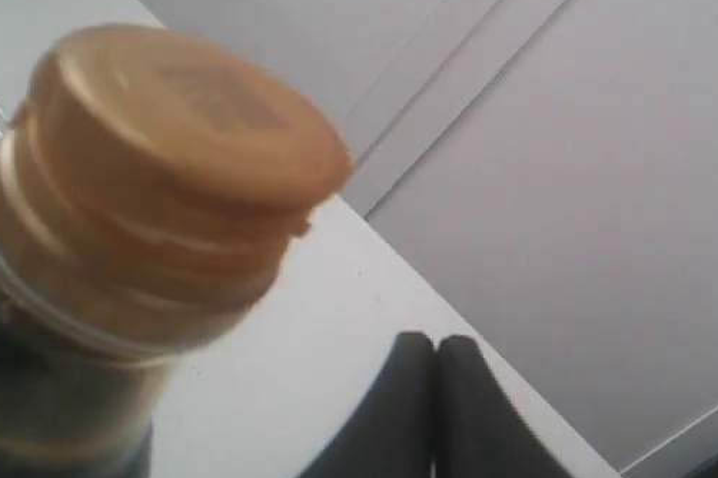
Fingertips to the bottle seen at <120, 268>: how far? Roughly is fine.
Distance is 5cm.
